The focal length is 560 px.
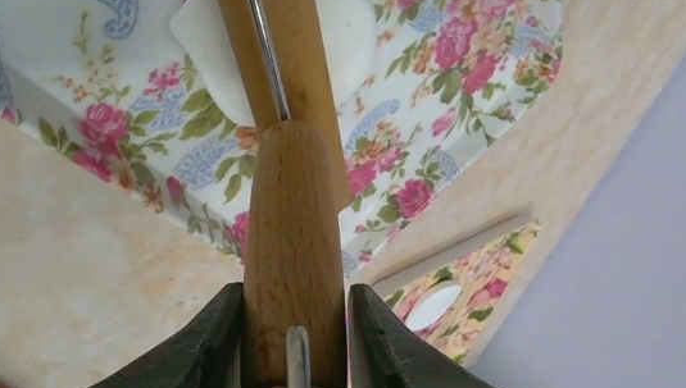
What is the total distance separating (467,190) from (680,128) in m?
0.27

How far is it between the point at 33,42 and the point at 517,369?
71.8 cm

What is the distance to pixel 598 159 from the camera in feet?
1.82

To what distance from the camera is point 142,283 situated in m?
0.26

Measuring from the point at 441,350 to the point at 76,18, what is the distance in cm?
54.4

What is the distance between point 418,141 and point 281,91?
6.16 inches

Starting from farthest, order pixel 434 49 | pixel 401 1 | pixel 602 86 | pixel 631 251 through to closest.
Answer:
pixel 631 251 > pixel 602 86 > pixel 434 49 > pixel 401 1

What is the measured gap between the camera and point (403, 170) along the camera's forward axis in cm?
32.6

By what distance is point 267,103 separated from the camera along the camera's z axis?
0.598 feet

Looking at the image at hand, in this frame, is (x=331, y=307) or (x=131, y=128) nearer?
(x=331, y=307)

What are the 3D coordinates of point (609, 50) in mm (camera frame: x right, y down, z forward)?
(195, -105, 419)

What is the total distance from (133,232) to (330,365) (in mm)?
172

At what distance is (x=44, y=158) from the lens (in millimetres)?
187

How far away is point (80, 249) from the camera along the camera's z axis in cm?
22.2

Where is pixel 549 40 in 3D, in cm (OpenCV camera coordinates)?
(11.7, -8.7, 32.4)

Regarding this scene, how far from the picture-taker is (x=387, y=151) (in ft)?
1.01

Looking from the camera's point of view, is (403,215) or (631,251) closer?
(403,215)

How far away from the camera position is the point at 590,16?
368 mm

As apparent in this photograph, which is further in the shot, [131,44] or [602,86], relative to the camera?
[602,86]

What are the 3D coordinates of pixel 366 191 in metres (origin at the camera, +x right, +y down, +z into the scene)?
(0.013, -0.001, 0.318)

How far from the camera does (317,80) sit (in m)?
0.18

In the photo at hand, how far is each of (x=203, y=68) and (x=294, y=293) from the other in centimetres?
11.1

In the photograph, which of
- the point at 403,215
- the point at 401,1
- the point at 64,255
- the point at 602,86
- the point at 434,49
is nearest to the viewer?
the point at 64,255
